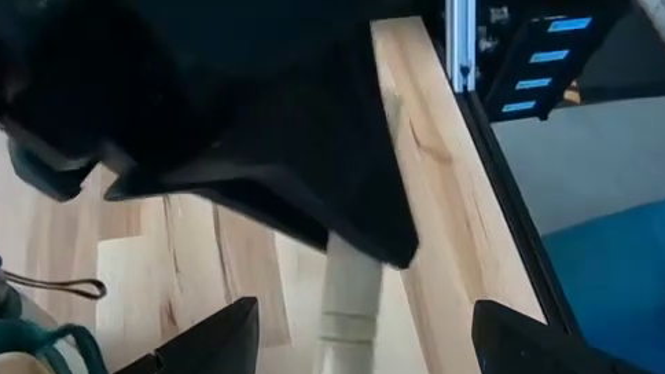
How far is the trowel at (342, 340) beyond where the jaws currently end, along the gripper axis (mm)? around 14mm
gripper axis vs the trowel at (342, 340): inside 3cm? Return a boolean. true
